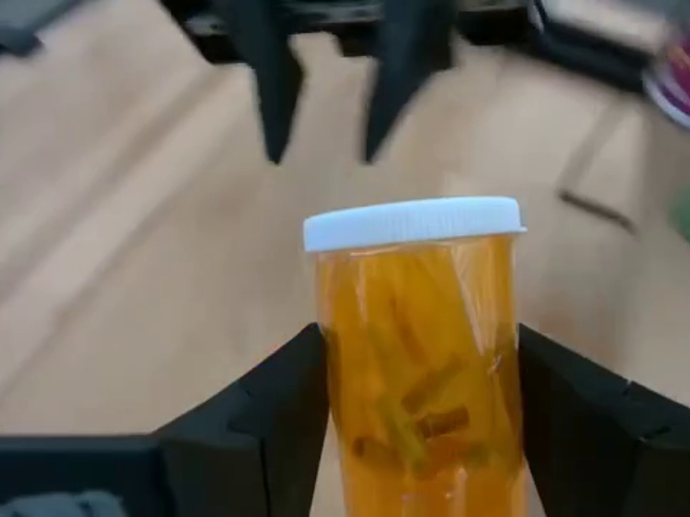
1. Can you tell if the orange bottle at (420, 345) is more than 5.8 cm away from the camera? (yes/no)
Yes
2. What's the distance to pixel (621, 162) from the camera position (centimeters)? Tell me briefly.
From the viewpoint of this photo, pixel (621, 162) is 44.5 cm away.
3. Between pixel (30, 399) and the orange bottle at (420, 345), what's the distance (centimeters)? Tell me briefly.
Measured in 3D, the distance from pixel (30, 399) to the orange bottle at (420, 345) is 29.6 cm.
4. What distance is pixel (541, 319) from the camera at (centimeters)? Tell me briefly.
Pixel (541, 319) sits 34.3 cm from the camera.
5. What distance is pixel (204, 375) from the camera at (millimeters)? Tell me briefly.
The camera sees pixel (204, 375) at a depth of 303 mm.
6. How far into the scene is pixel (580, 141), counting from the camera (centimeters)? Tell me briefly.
The distance between the lens and pixel (580, 141) is 45.8 cm.
